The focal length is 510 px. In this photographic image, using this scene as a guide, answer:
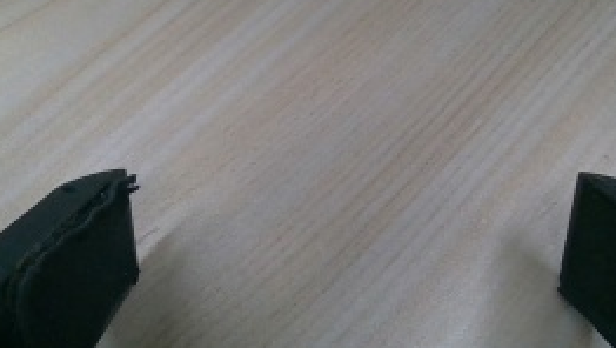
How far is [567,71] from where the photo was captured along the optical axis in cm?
12.5

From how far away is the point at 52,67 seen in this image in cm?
12.4

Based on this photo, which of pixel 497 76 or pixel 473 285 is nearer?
pixel 473 285

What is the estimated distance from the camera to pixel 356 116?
11.9 centimetres

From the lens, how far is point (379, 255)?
4.06 inches

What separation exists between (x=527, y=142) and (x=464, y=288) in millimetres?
39

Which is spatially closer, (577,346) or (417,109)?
(577,346)

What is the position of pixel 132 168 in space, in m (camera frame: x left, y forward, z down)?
(0.039, 0.112, -0.001)

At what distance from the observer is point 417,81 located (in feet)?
0.404

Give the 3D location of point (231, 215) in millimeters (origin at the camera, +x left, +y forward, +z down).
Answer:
(16, 107, 9)

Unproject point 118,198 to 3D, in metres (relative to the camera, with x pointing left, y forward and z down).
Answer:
(0.031, 0.083, 0.004)

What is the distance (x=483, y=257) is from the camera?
10.3cm

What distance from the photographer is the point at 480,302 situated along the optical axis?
9.9 centimetres

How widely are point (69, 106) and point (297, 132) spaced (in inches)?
2.14

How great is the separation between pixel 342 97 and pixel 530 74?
4.7 cm

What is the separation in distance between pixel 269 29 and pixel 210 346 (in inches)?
3.08

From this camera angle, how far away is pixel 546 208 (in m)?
0.108

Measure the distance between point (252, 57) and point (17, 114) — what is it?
0.187 ft

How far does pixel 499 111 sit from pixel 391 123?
26mm

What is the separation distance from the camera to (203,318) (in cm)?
9.7

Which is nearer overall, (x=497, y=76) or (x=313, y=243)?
(x=313, y=243)
